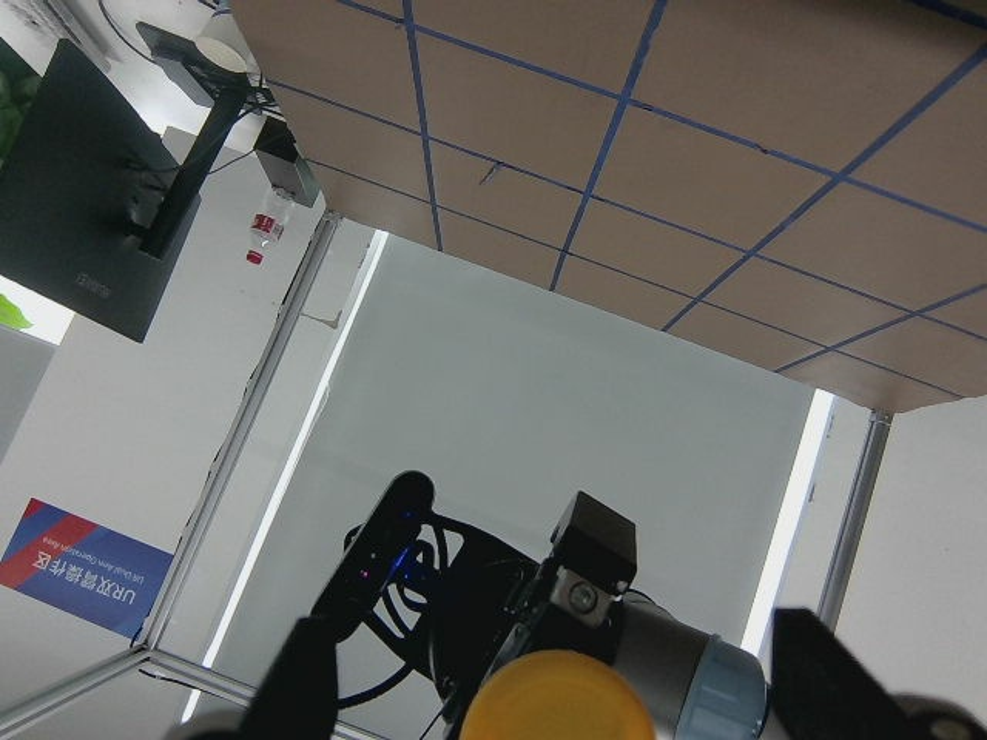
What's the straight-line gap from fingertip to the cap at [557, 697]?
0.014 metres.
